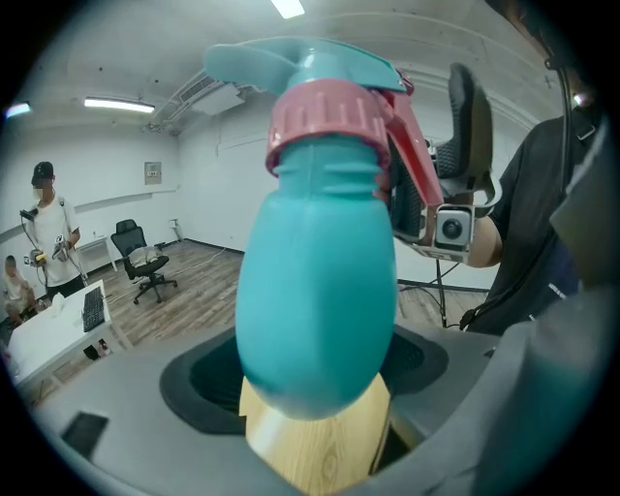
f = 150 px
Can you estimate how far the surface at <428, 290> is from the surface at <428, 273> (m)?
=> 0.276
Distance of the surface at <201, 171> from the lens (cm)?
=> 281.3
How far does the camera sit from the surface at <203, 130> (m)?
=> 2.468
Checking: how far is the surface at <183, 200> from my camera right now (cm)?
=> 329.4
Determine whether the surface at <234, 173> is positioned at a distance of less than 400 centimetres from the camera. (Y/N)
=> Y
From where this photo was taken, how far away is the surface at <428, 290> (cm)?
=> 195.8
